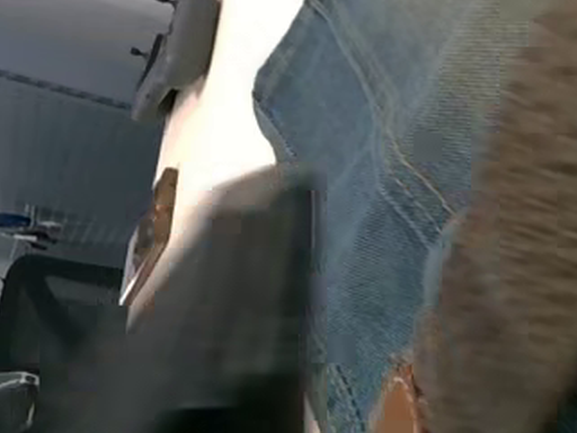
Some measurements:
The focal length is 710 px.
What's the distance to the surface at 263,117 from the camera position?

395 mm

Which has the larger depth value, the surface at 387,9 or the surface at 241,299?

the surface at 387,9

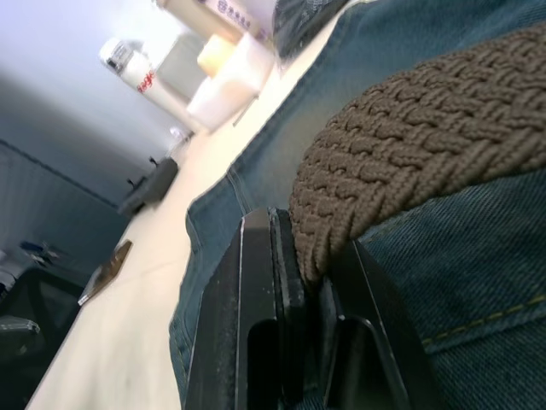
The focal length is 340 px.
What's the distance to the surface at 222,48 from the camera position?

508 mm

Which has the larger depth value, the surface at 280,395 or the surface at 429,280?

the surface at 429,280

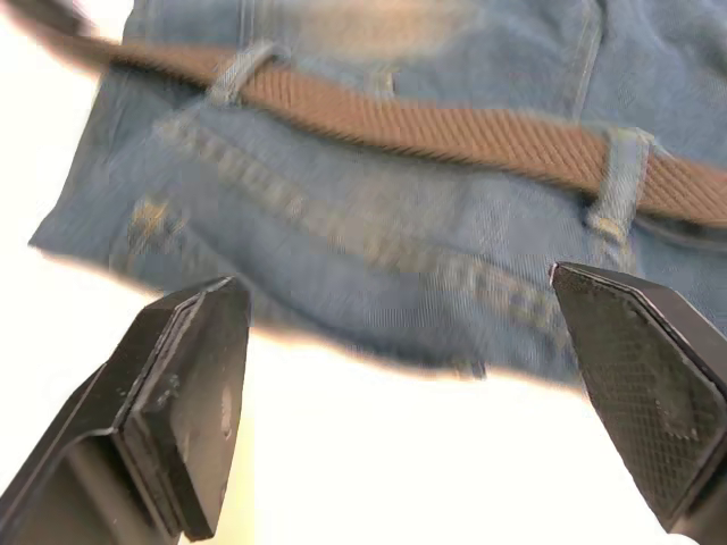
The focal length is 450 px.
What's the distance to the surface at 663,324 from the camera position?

66 mm

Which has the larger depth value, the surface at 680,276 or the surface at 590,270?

the surface at 680,276

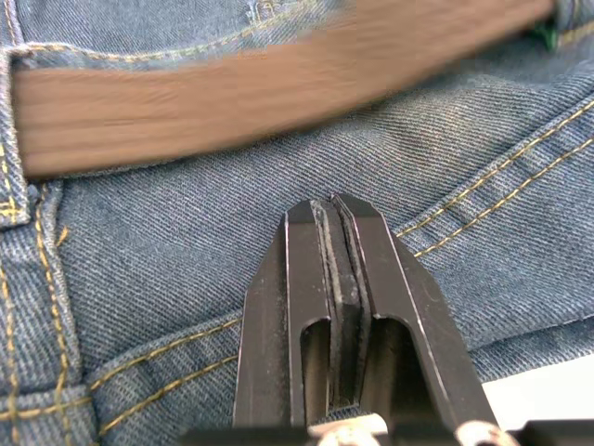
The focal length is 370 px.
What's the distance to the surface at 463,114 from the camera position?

106 mm

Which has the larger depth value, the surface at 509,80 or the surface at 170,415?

the surface at 509,80

